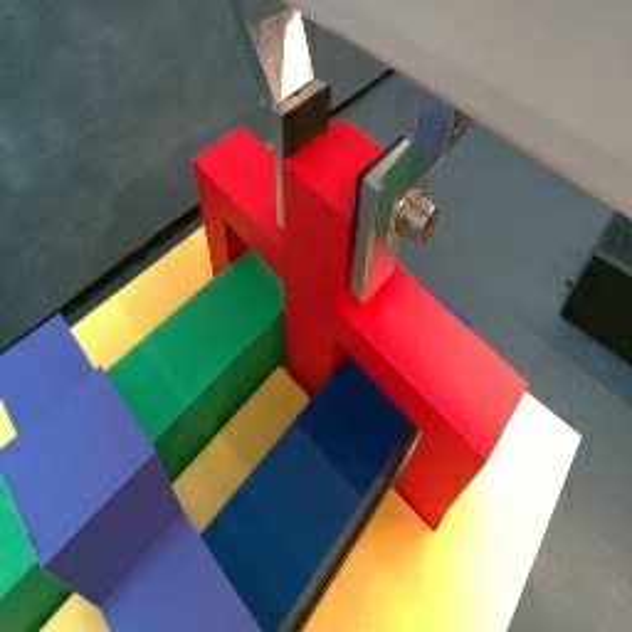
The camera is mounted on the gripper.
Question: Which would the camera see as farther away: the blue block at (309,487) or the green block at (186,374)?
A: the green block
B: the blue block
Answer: A: the green block

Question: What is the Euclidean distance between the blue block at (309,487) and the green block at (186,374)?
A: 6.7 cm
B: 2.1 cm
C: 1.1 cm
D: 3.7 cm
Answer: A: 6.7 cm

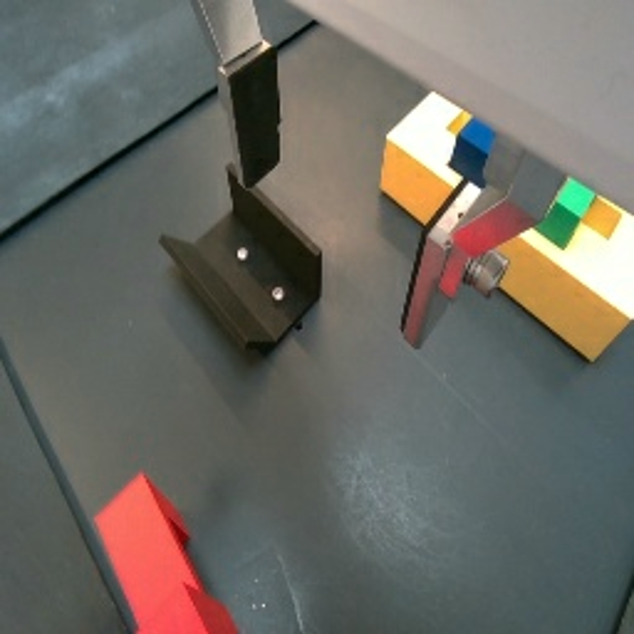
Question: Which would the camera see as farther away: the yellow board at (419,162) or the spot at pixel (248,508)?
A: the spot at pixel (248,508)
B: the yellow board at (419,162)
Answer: B: the yellow board at (419,162)

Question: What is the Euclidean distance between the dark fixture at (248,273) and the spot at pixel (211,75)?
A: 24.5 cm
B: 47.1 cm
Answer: A: 24.5 cm

